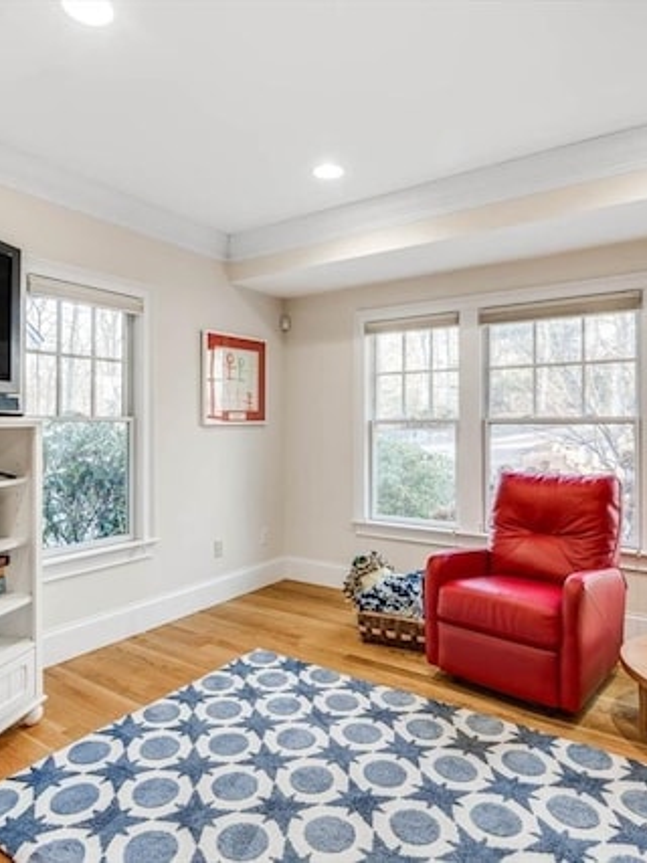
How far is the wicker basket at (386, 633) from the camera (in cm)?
323.4
